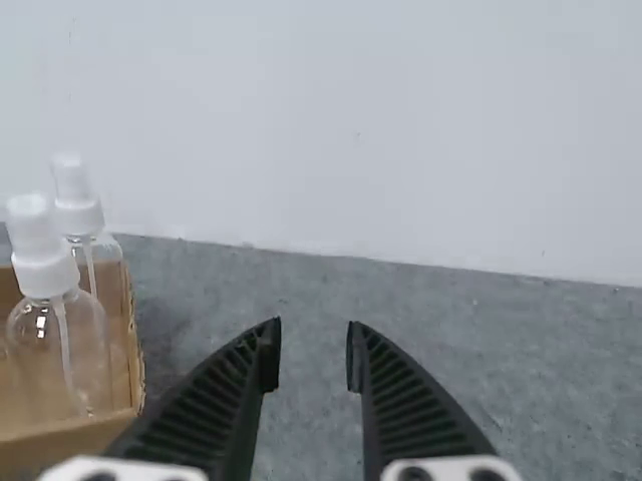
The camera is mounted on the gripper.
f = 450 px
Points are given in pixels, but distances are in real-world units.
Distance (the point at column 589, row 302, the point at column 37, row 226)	18.9 in
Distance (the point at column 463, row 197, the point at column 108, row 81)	14.1 in
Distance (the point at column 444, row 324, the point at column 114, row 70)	14.5 in
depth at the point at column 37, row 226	7.1 in
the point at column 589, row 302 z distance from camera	18.3 in
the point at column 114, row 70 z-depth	15.8 in
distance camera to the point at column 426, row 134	17.5 in
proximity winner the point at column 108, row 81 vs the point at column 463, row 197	The point at column 108, row 81
